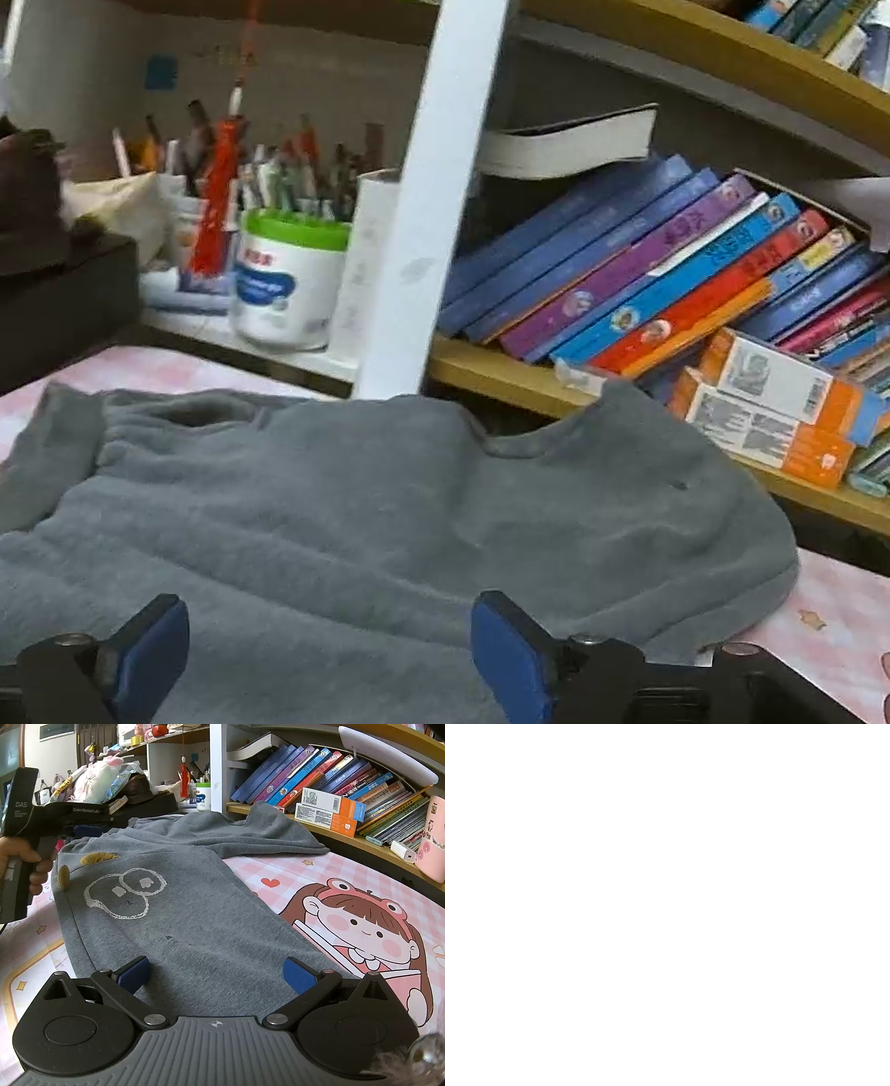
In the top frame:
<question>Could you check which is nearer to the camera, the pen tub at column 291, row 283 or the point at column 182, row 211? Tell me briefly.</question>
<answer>Closer: the pen tub at column 291, row 283</answer>
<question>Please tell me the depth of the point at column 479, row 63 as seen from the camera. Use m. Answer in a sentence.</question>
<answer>It's about 0.397 m away.</answer>
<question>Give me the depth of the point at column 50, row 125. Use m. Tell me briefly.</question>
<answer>0.565 m or so.</answer>
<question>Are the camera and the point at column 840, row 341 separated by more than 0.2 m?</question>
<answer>Yes</answer>
